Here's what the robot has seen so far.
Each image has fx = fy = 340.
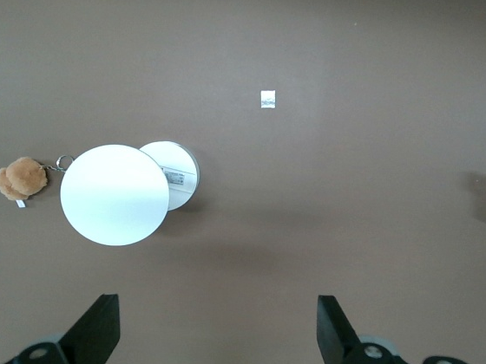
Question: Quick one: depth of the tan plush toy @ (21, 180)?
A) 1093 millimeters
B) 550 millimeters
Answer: B

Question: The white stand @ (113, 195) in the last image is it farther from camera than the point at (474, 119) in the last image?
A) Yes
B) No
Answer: B

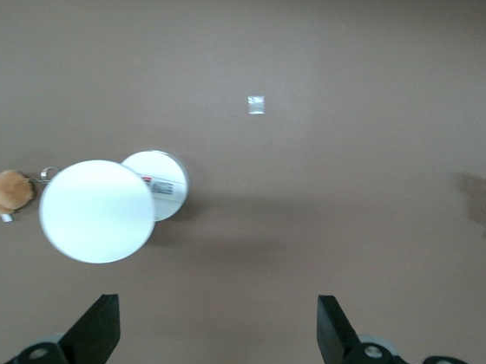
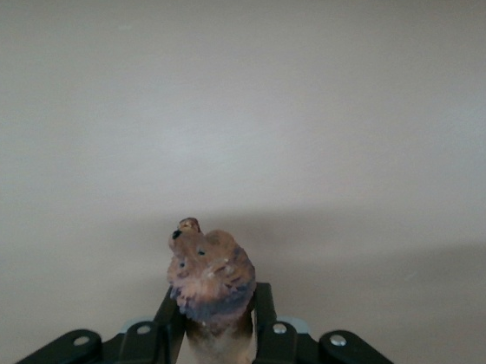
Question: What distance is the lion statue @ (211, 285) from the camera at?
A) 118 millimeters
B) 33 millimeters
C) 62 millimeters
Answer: A

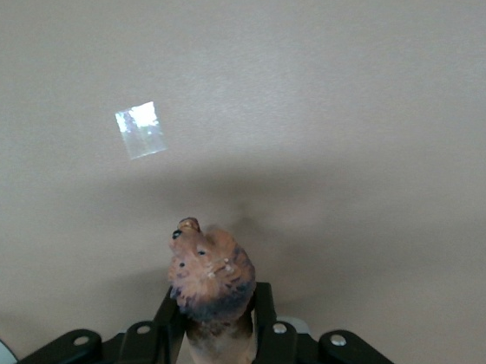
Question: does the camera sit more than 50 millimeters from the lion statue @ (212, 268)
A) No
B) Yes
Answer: B

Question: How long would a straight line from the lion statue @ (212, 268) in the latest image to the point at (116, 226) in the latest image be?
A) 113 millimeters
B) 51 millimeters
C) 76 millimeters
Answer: A

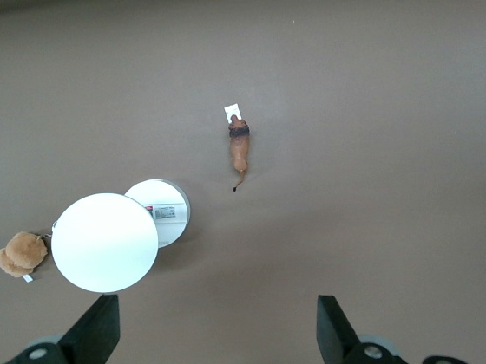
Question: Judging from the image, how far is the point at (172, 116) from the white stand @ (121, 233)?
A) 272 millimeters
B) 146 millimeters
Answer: A

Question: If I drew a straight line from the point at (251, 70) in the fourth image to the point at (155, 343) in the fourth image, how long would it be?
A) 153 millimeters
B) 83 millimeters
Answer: A

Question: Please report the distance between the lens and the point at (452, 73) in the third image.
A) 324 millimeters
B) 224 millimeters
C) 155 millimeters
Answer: A

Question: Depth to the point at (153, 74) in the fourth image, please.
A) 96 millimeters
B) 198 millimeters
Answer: B

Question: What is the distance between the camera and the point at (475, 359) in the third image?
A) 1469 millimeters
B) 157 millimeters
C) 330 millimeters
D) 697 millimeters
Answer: C

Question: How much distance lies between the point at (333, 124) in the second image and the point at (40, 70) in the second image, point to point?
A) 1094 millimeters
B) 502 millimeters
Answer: B

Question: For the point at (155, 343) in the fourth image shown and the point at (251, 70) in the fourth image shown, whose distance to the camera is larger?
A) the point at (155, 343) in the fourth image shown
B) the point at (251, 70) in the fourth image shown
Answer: B

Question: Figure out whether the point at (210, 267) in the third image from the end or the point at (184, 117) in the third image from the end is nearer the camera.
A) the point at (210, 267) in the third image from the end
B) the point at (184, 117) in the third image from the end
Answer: A

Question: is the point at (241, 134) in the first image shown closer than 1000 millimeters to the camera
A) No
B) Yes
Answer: B

